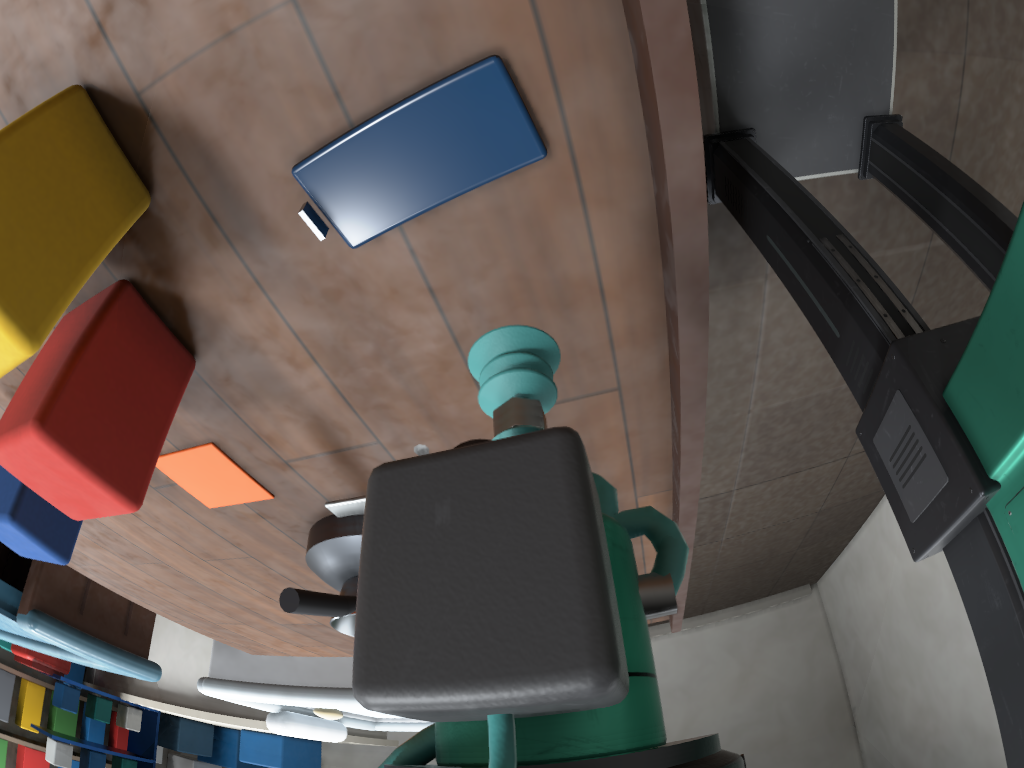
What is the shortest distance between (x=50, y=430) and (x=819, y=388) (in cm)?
208.8

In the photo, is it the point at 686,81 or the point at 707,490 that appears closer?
the point at 686,81

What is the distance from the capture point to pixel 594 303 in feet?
1.035

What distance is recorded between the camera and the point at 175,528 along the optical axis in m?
0.530

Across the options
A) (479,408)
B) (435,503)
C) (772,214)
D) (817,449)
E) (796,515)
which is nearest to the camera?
(435,503)

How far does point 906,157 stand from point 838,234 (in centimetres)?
35.9

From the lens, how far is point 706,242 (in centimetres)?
24.9

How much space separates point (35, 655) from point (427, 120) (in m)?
4.676

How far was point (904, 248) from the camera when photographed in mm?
1216

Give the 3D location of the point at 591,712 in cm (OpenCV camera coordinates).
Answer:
(1.1, 4.7, 6.1)

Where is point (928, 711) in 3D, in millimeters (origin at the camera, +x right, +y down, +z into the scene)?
(2640, 2076, 1933)

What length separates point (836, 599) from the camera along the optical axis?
3528 mm

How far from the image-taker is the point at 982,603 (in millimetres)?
278

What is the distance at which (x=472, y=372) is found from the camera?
13.6 centimetres

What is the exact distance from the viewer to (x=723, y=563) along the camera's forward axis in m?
3.060

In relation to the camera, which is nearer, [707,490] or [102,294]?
[102,294]

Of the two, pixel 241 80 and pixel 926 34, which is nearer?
pixel 241 80

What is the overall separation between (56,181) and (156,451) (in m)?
0.176

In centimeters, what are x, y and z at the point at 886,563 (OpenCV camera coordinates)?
(255.2, 122.3, 263.1)

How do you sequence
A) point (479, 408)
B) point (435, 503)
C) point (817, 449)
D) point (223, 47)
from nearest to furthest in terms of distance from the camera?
point (435, 503) → point (223, 47) → point (479, 408) → point (817, 449)

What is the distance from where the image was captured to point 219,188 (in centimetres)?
23.1

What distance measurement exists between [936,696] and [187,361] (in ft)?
12.325

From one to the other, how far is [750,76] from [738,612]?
15.076 ft
